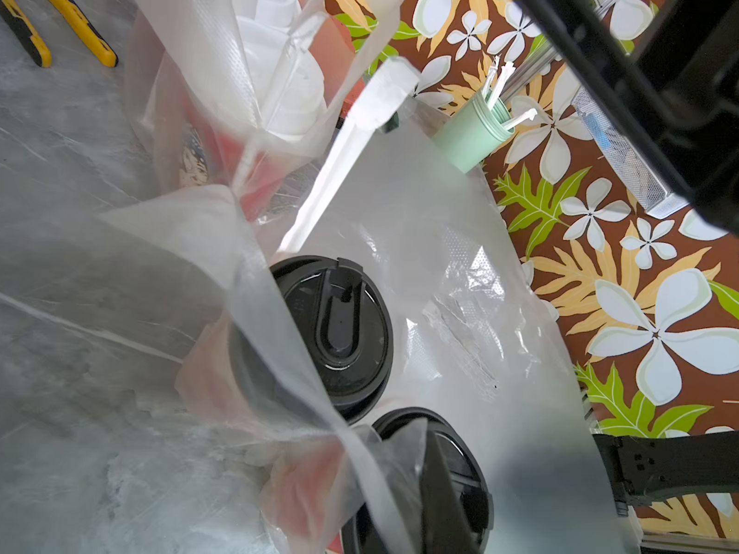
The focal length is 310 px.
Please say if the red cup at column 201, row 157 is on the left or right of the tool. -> left
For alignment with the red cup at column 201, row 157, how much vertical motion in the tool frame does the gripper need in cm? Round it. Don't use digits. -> up by six centimetres
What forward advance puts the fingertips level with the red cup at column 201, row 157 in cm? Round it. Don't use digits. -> sixteen centimetres
